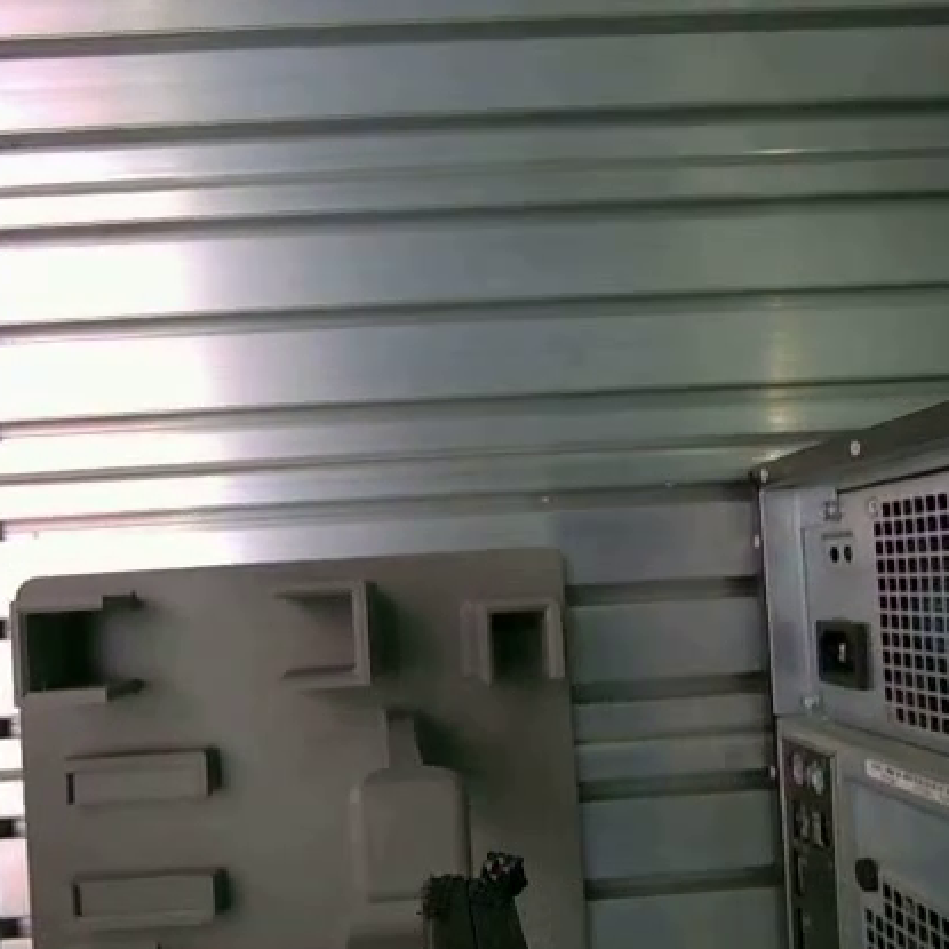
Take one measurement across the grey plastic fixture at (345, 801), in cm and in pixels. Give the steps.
Real span: about 21.9 cm
Edge pixels: (26, 824), (578, 786)
Span in pixels = sqrt((578 - 26)^2 + (824 - 786)^2) = 553 px
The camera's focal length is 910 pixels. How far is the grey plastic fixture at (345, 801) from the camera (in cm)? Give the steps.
Depth = focal length * real span / span in pixels = 910 * 21.9 / 553 = 36.0 cm
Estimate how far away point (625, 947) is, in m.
0.366
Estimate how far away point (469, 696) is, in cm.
36.1
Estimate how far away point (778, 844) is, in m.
0.369
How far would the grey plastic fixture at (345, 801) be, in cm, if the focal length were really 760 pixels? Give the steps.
Depth = focal length * real span / span in pixels = 760 * 21.9 / 553 = 30.1 cm
